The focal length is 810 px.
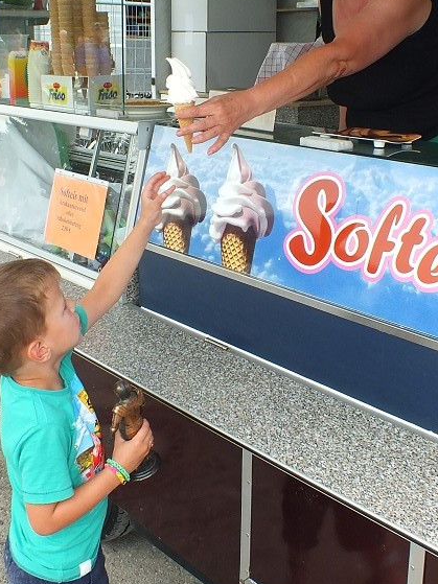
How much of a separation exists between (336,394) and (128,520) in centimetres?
112

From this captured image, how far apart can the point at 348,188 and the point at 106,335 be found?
927 millimetres

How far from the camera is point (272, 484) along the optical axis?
189 centimetres

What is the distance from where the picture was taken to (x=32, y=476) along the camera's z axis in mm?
1647

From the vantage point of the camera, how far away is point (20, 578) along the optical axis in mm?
1818

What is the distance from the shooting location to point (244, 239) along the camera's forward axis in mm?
2317

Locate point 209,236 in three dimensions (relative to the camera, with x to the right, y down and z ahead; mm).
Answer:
(-28, -169, 2428)

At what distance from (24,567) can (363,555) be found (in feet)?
2.36

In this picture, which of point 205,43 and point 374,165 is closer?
point 374,165

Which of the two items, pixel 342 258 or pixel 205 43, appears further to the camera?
pixel 205 43

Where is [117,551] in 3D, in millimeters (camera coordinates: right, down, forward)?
(-346, 880, 2880)

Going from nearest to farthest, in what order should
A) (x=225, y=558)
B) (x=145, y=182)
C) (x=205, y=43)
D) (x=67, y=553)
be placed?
1. (x=67, y=553)
2. (x=225, y=558)
3. (x=145, y=182)
4. (x=205, y=43)

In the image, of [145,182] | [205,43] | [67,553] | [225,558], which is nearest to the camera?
[67,553]

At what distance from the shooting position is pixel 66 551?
5.82 feet

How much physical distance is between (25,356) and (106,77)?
6.01 ft

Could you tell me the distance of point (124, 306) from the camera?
2.77 meters

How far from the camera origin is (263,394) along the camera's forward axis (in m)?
2.12

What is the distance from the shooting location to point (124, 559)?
2838 mm

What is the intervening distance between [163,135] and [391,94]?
0.76 metres

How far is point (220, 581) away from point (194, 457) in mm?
333

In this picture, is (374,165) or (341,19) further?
(341,19)

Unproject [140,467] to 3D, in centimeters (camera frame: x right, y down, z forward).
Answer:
(-19, 42, 202)

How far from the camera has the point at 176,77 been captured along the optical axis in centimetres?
193
